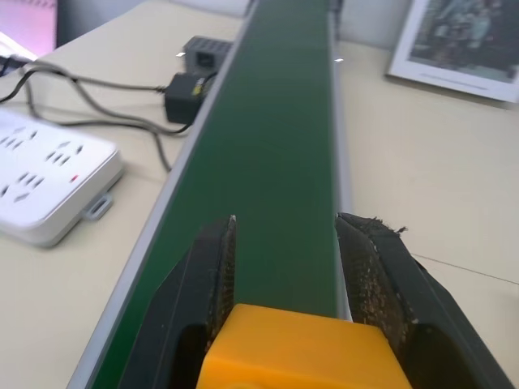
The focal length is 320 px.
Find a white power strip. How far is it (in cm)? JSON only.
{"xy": [45, 190], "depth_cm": 22.4}
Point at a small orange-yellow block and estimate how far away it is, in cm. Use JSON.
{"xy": [298, 350], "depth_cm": 5.9}
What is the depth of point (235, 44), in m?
0.325
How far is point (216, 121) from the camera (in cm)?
23.1
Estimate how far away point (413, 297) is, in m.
0.062
